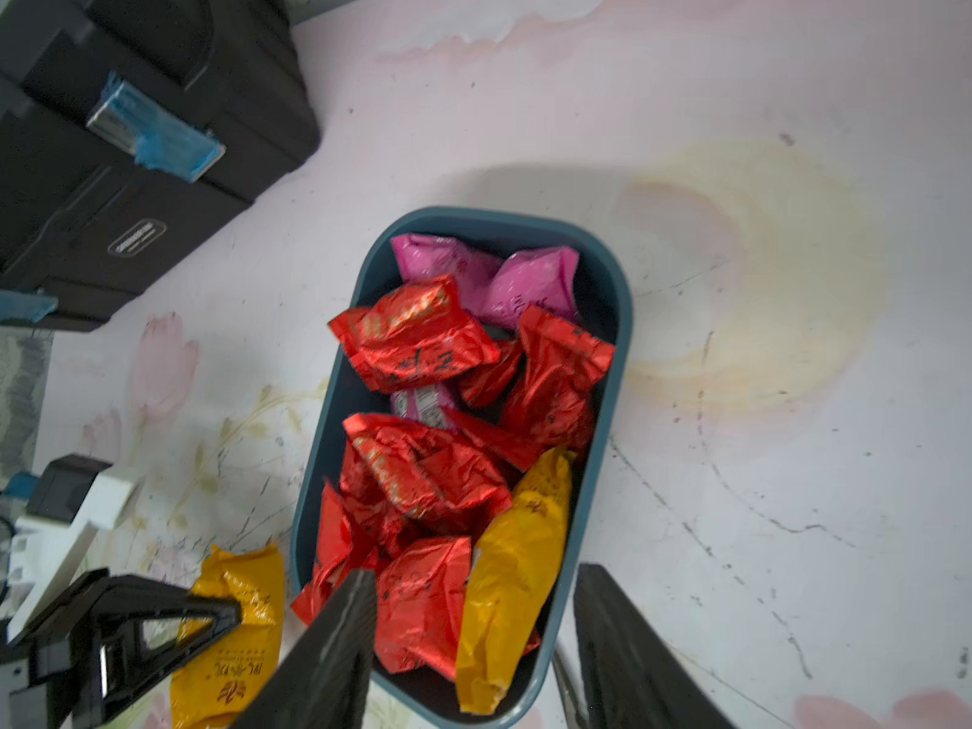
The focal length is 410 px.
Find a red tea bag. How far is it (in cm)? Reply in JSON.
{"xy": [414, 340], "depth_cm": 23.3}
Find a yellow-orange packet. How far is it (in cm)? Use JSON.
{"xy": [519, 548], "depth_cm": 17.7}
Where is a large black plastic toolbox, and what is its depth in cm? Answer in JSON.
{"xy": [21, 203], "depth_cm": 31.1}
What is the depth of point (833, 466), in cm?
20.8
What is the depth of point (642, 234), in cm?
26.0
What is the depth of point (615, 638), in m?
0.07
